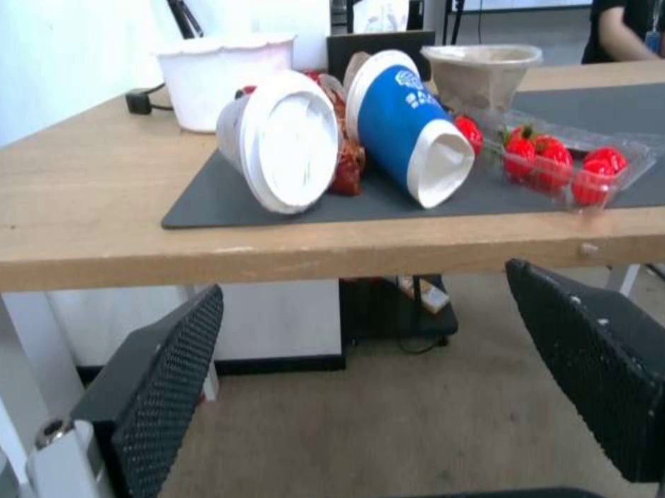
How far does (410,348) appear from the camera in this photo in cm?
121.8

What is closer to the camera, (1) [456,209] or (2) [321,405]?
(1) [456,209]

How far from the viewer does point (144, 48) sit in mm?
802

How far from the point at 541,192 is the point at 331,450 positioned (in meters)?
0.82

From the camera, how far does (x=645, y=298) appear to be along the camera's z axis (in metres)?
1.37

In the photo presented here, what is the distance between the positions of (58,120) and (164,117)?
1.560 ft

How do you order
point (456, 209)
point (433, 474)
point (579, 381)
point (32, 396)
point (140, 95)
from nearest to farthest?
point (579, 381)
point (456, 209)
point (32, 396)
point (140, 95)
point (433, 474)

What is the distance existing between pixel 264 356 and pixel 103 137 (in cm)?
74.7

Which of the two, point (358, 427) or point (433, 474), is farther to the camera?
point (358, 427)

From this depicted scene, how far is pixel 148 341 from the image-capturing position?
86 millimetres

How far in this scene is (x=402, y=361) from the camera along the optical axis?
3.857 feet

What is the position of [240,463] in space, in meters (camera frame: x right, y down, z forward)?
(-0.252, 0.445, 0.936)

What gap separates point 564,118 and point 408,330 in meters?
0.80

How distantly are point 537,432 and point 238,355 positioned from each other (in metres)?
0.93

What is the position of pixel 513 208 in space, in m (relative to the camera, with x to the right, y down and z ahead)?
(0.152, -0.025, 0.281)

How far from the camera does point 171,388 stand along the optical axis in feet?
0.28

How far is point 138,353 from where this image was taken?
82 millimetres

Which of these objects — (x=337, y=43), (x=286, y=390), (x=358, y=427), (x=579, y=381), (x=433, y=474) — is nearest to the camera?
(x=579, y=381)

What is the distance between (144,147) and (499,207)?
0.45 m

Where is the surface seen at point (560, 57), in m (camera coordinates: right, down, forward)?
(1.858, -1.167, 2.732)

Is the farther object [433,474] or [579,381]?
[433,474]

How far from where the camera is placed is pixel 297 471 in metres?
0.91

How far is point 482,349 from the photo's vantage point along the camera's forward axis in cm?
120.4
